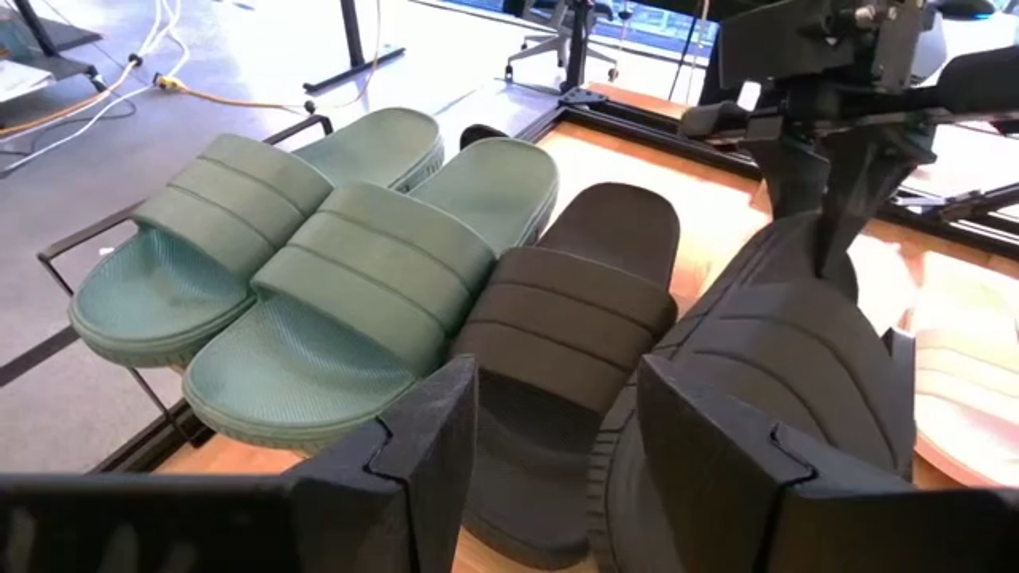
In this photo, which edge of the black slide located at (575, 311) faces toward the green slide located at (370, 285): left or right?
Left.

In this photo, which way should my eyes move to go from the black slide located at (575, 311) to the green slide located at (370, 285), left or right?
Left.

